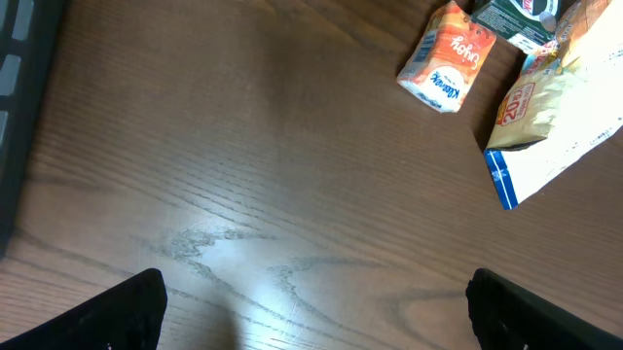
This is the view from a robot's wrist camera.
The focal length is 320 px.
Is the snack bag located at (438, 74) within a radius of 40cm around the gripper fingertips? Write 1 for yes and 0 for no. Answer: 1
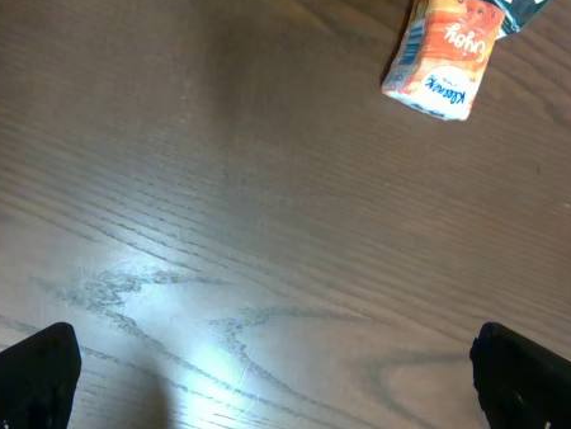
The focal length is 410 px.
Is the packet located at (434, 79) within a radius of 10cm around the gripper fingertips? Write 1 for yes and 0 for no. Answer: 0
